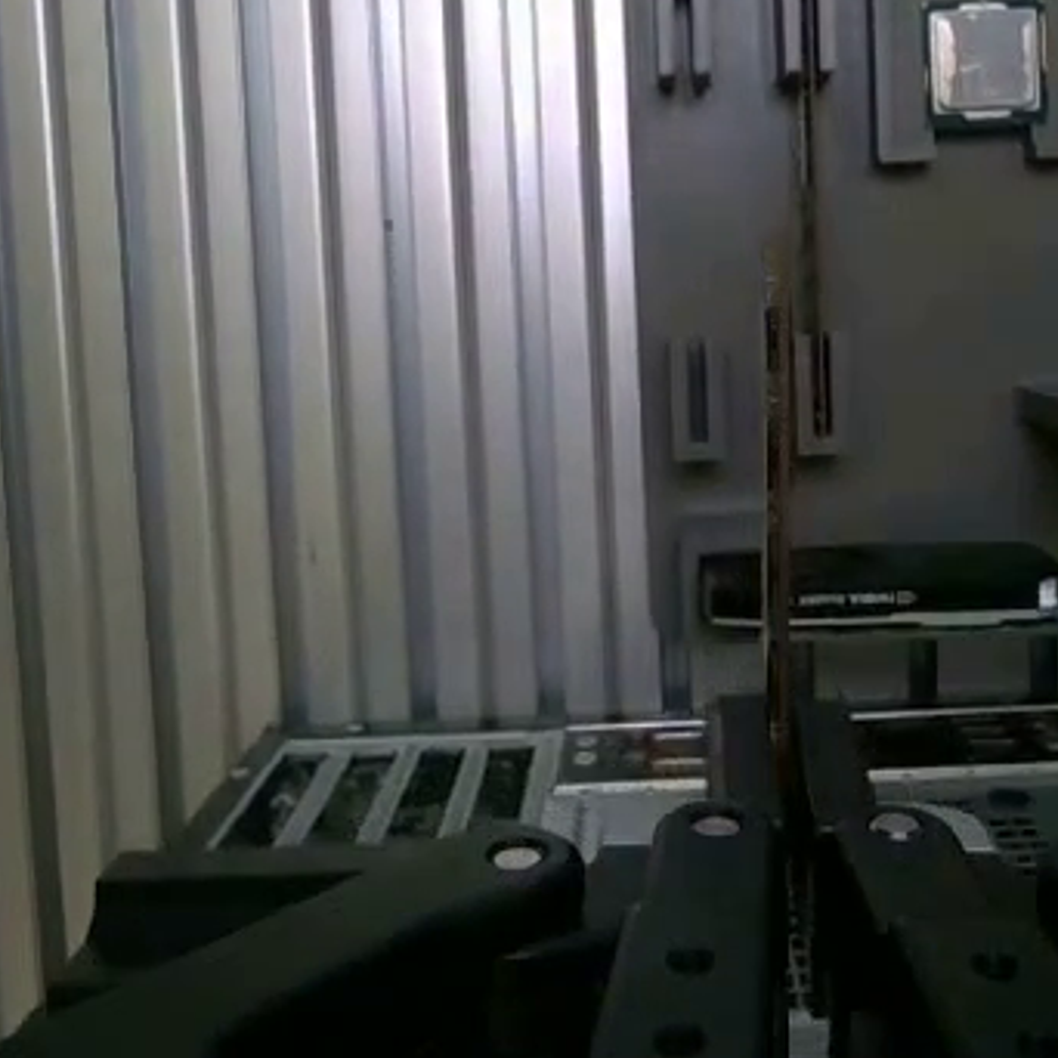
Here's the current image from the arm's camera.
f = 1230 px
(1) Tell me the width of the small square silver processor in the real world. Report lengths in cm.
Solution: 3.3
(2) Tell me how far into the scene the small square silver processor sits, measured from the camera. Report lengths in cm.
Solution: 35.6
